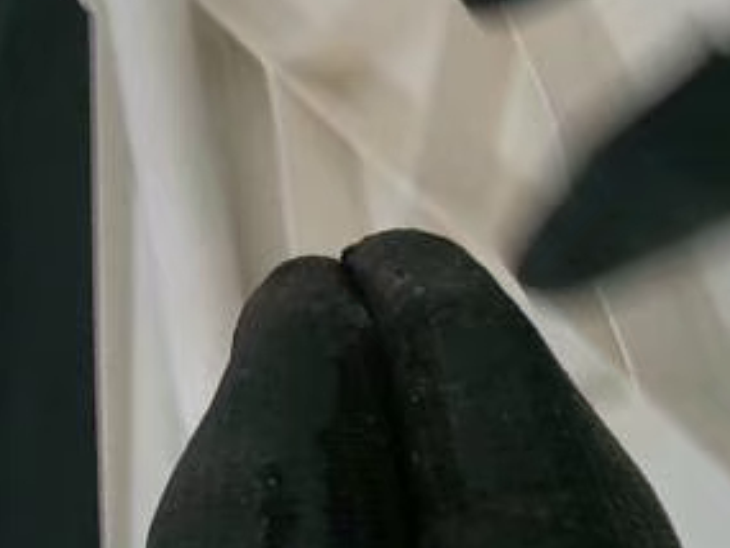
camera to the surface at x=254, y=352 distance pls About 7.9 centimeters.
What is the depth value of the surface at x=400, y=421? About 7.2 centimeters.
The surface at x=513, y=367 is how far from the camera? About 7.3 centimeters.
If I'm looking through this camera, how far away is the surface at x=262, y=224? About 39.5 centimeters.
